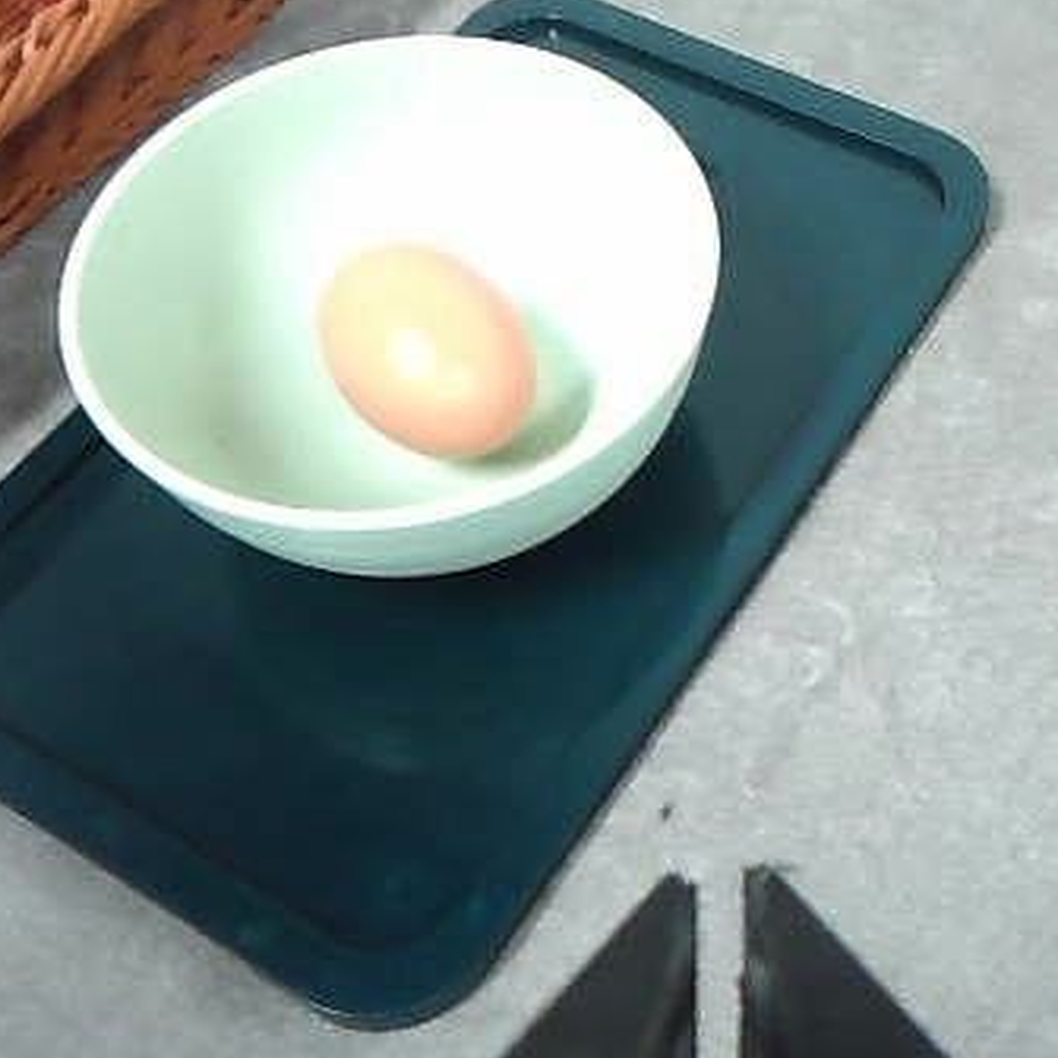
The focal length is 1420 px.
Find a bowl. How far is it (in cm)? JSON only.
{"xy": [200, 298], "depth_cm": 31.8}
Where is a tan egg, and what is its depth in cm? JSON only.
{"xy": [427, 348], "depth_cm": 30.7}
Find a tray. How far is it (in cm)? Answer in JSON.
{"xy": [468, 740], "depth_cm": 30.3}
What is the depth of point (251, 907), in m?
0.28
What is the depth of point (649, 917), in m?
0.11
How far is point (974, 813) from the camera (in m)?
0.30
